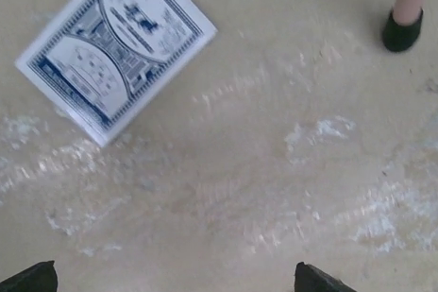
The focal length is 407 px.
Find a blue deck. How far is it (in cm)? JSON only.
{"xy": [116, 54], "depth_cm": 21.8}
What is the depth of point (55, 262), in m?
0.265
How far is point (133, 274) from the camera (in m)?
0.271
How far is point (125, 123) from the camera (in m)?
0.228
